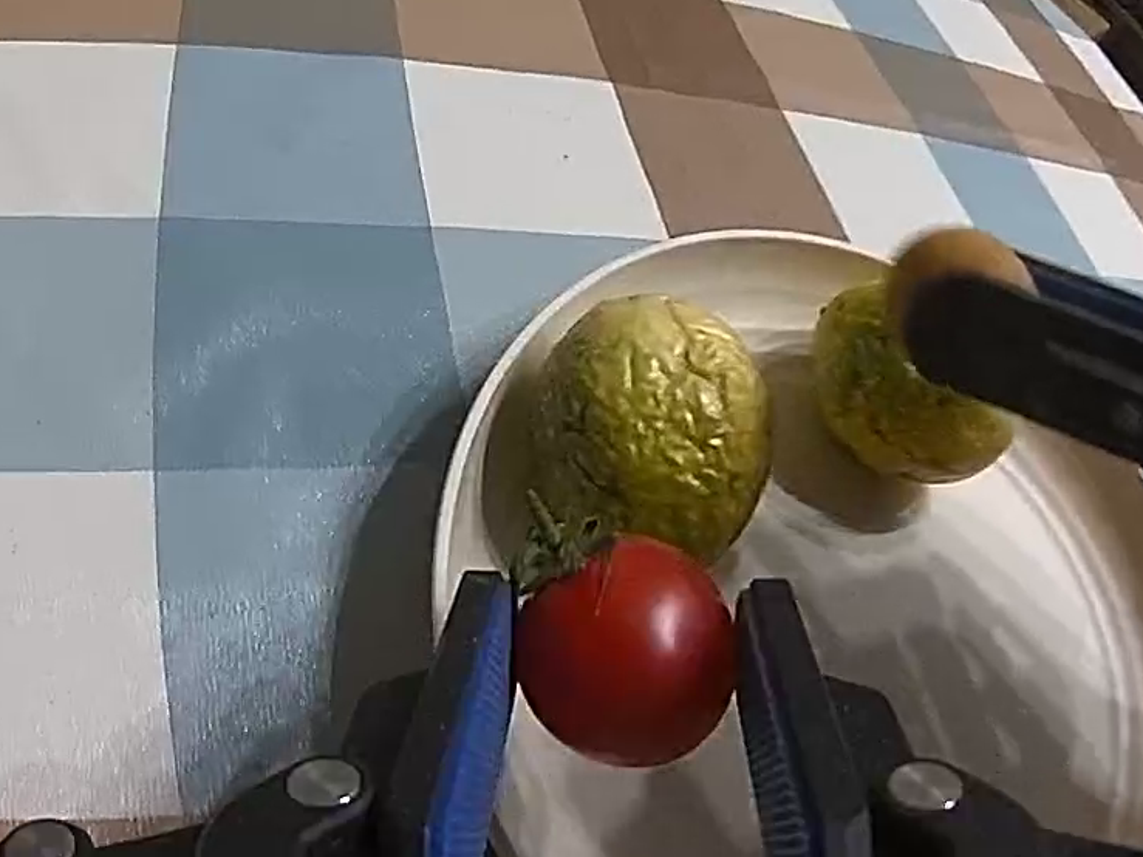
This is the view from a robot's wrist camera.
1. What would you say the width of the red tomato is? Answer in a sentence.
To grasp the red tomato, the gripper must open about 29 mm.
2. Say which is more distant from the camera: the checked tablecloth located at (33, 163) or the white plate. Answer in a sentence.
Between the checked tablecloth and the white plate, the object deeper in the scene is the white plate.
3. Using depth, how far is the white plate located at (1084, 627) from the red tomato located at (628, 673)? Answer in a sentence.
The distance separating the white plate and the red tomato is roughly 180 mm.
